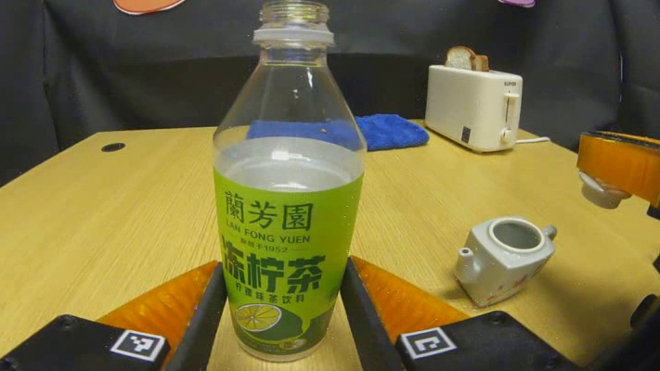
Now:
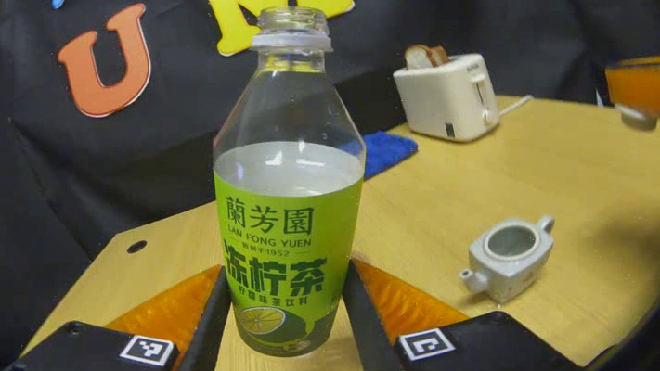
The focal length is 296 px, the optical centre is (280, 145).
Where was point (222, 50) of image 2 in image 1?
out of view
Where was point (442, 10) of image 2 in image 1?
[497, 29]
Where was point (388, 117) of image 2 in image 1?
[408, 106]
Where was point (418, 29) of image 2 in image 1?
[469, 35]
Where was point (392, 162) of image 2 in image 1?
[400, 144]
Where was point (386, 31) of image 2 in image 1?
[438, 25]
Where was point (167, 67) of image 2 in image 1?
out of view
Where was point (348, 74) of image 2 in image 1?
[386, 50]
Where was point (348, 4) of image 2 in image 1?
out of view
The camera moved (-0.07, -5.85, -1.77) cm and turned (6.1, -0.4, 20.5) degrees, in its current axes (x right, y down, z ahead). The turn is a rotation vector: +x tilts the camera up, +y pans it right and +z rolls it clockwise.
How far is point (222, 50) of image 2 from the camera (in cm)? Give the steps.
Match in image 1: out of view, so can't triangulate
Depth ~ 59.4 cm
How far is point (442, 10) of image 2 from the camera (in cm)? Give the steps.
Match in image 1: (497, 29)
Lens distortion: too large to triangulate
Depth ~ 57.0 cm
